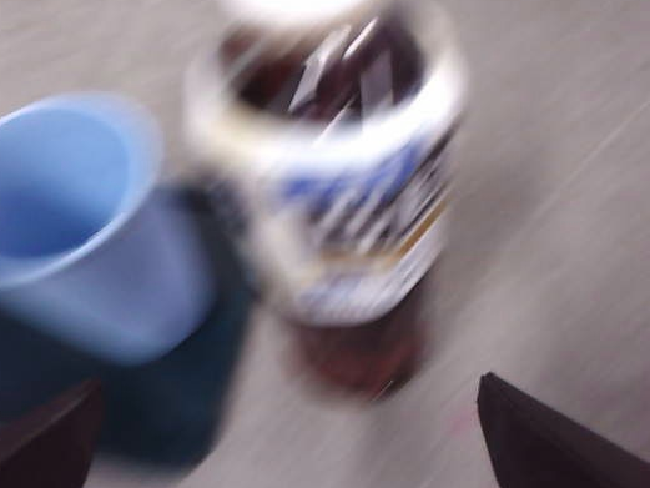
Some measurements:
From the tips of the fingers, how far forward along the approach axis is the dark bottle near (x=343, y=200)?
0.013 meters
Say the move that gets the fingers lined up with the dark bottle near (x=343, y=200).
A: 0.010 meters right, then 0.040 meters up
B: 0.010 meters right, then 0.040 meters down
A
